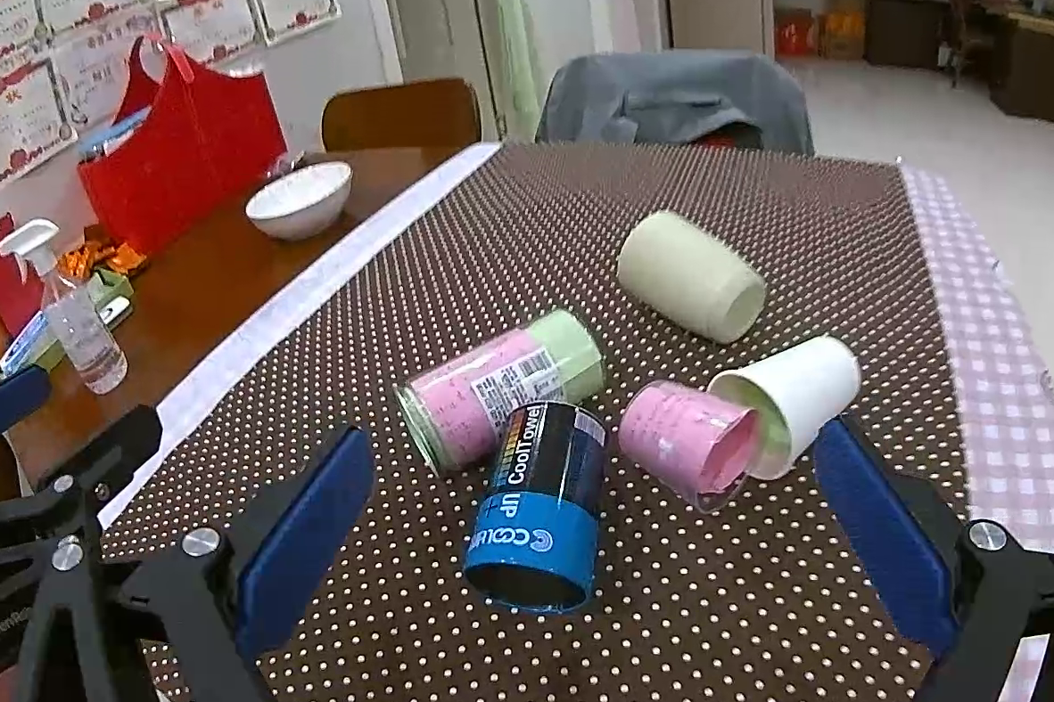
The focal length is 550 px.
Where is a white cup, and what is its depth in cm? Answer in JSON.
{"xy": [683, 272], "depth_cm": 41.5}
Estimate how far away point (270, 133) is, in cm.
95.9
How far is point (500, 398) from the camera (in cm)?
33.1
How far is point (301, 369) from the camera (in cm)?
45.5
